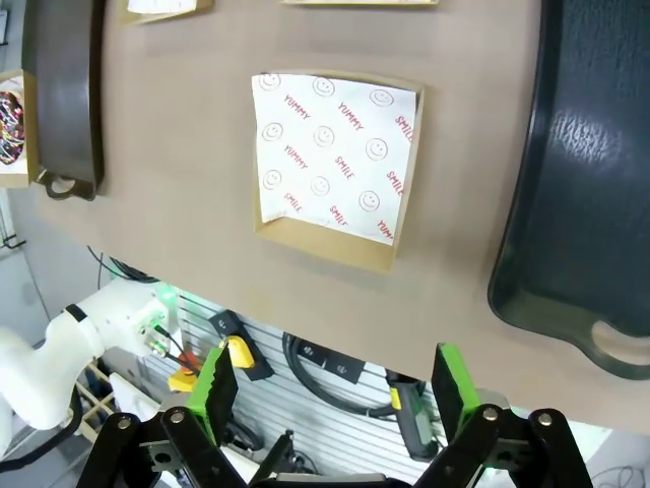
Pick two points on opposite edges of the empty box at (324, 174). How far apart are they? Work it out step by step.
Real span ≈ 14.6 cm
Edge pixels: (313, 254), (340, 74)
Span in the image = √((340 − 313)² + (254 − 74)²) = 182 px
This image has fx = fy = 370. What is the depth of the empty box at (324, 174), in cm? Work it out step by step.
Distance = focal length × real span / span in the image = 370 × 14.6 / 182 = 29.7 cm
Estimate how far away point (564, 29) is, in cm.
18.1
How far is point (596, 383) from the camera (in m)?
0.266
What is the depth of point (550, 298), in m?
0.256
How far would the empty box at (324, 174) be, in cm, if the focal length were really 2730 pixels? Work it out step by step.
Distance = focal length × real span / span in the image = 2730 × 14.6 / 182 = 219.0 cm
